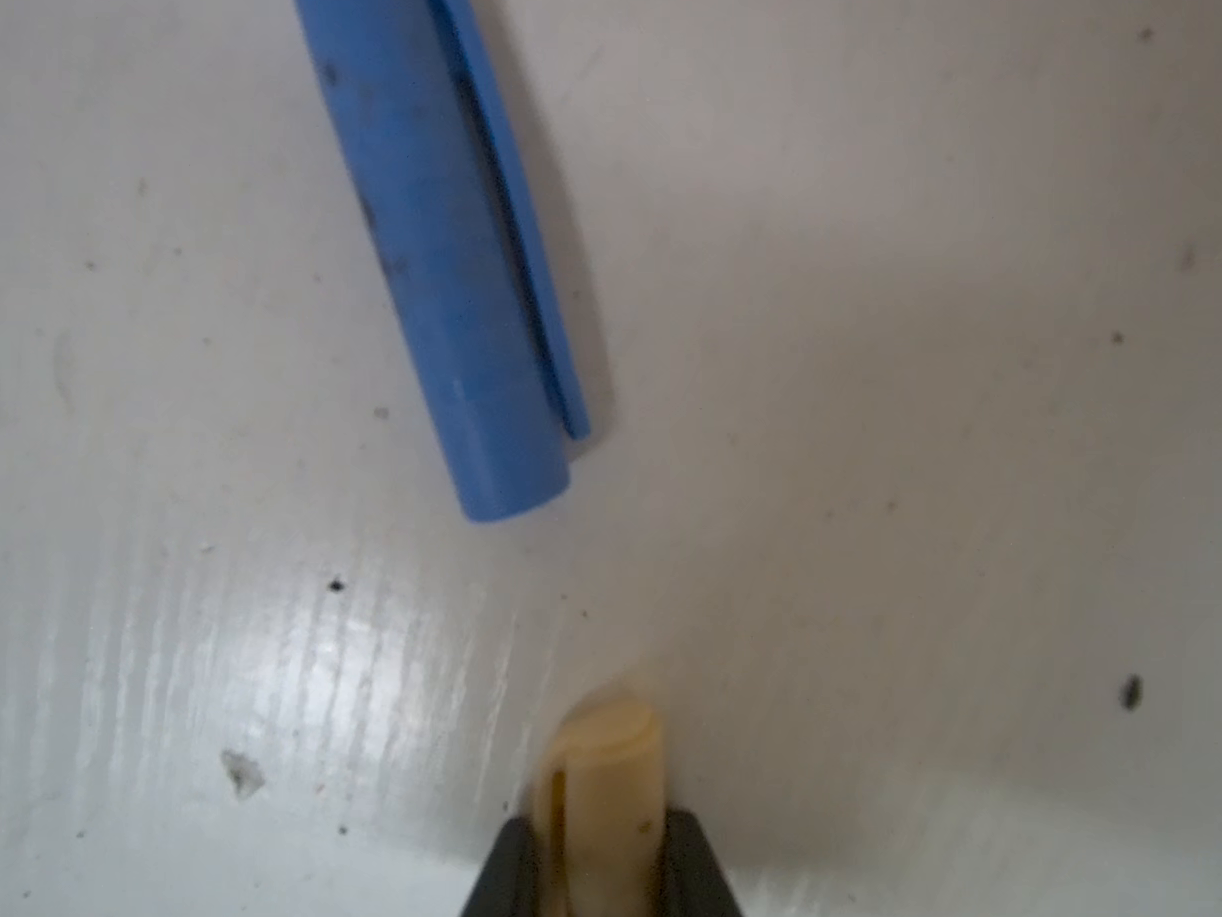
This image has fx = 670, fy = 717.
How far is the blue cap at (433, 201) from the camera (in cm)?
6.8
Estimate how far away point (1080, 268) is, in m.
0.079
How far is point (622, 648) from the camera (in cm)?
9.1
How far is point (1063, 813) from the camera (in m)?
0.096
